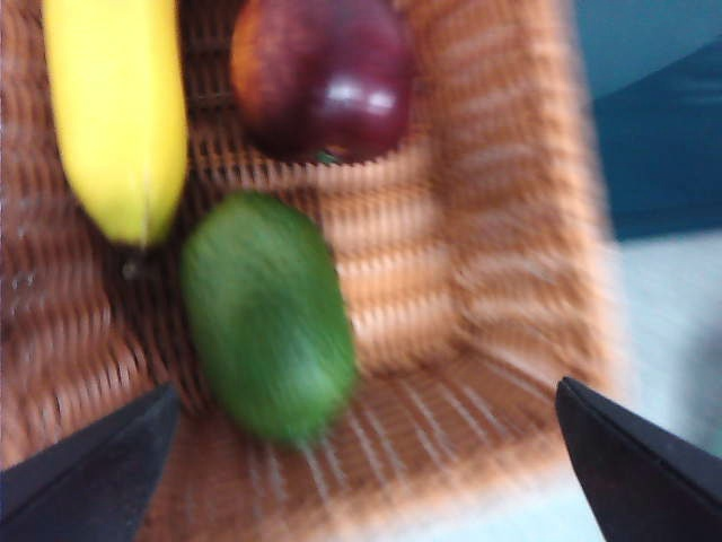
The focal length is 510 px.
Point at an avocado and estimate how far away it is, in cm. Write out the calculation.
Position in the image: (266, 316)
Opposite edges: (193, 342), (341, 299)
Apparent span = √((341 − 193)² + (342 − 299)²) = 154 px
True span ≈ 5.0 cm
Depth = focal length × true span / apparent span = 510 × 5.0 / 154 = 16.6 cm
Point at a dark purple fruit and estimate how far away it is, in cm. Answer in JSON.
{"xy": [327, 73], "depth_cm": 15.2}
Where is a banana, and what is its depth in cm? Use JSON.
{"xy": [114, 114], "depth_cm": 15.3}
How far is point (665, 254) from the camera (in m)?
0.249
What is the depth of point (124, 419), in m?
0.102
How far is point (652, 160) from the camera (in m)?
0.245
